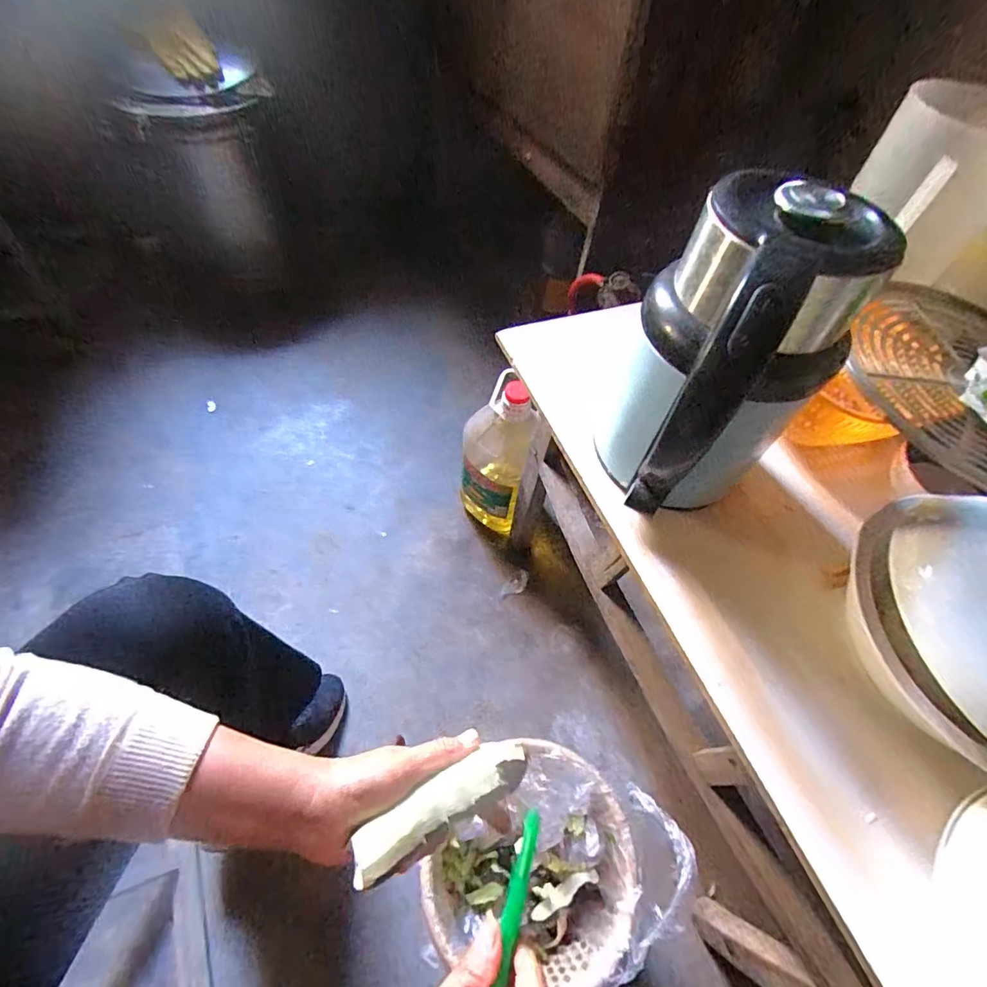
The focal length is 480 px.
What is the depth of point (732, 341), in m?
0.309
